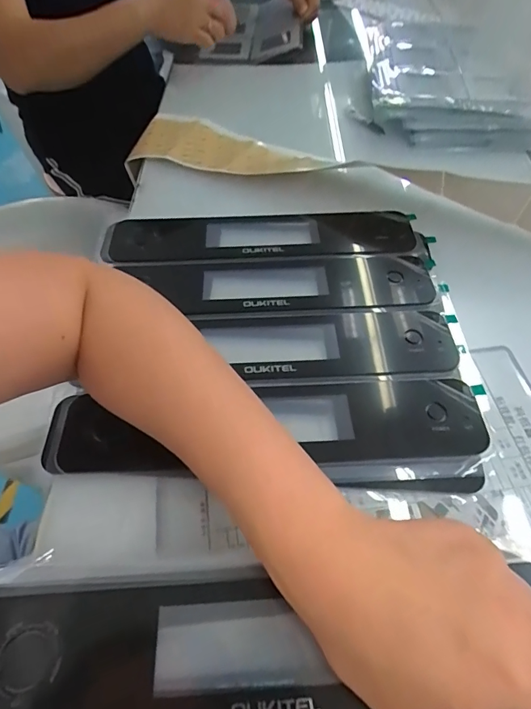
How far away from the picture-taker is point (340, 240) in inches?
16.88

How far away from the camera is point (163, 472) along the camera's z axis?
11.66 inches

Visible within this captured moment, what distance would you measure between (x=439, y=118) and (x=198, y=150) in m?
0.30

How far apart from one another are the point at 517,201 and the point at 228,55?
53.7 centimetres

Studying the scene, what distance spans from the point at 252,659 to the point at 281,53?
79.1 cm

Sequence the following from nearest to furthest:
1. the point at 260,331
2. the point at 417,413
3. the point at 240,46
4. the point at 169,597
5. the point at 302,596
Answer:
the point at 302,596
the point at 169,597
the point at 417,413
the point at 260,331
the point at 240,46

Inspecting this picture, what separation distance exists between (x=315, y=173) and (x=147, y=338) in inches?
13.14

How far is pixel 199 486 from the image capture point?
294 mm

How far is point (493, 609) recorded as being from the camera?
0.17 meters

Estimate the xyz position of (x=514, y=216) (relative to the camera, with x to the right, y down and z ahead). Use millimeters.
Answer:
(261, -144, 432)

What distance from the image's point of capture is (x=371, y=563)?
188 mm

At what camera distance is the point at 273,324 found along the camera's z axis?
369 millimetres

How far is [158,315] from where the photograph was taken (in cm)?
24.2

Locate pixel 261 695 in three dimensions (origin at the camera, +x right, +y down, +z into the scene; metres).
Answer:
(-0.002, 0.165, 0.201)

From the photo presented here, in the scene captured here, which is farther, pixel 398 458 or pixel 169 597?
pixel 398 458

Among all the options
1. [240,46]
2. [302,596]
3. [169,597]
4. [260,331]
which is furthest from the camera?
[240,46]

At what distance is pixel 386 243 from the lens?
0.43 meters

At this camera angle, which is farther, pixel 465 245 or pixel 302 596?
pixel 465 245

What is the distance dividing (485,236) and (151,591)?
0.44 m

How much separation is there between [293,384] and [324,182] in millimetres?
268

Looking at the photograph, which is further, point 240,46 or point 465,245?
point 240,46

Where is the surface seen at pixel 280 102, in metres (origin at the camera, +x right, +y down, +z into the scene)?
(0.026, -0.435, 0.713)

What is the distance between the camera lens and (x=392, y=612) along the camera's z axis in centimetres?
17.4
